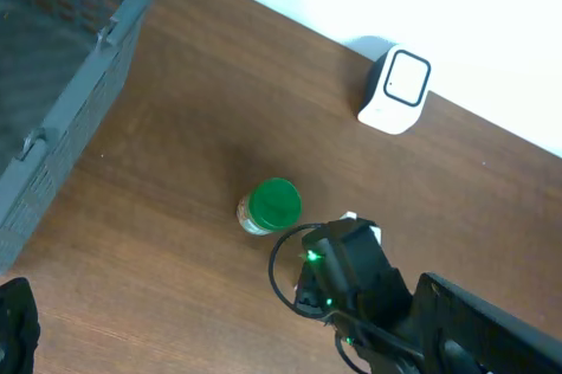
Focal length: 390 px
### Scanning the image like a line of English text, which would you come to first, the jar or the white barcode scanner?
the jar

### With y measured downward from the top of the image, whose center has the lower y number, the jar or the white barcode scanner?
the white barcode scanner

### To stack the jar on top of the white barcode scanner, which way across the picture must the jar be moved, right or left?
right

